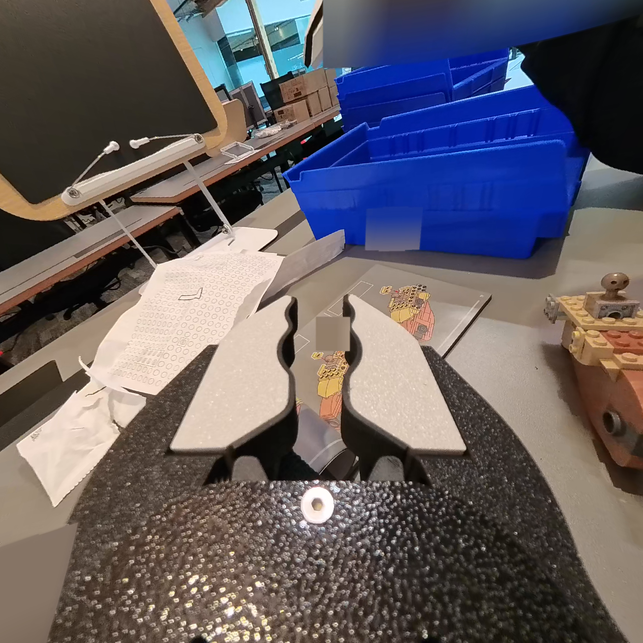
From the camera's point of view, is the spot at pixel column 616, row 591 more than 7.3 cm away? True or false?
True

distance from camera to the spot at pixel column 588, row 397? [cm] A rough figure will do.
15 cm

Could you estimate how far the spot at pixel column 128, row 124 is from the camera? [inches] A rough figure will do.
15 in

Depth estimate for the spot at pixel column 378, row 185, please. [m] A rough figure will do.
0.28 m

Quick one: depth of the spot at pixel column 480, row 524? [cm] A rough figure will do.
5 cm

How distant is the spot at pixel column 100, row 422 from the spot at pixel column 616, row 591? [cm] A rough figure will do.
34 cm

